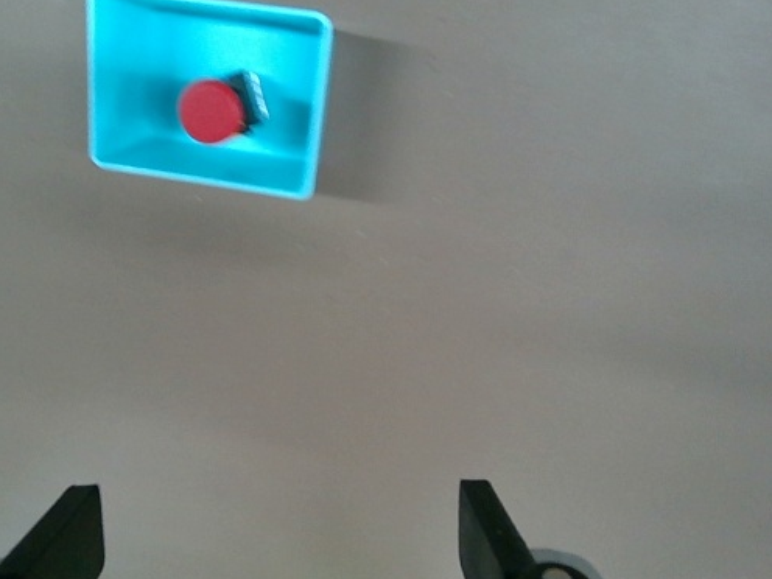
Locate the bin with one point. Answer "null" if you can't see it. <294, 59>
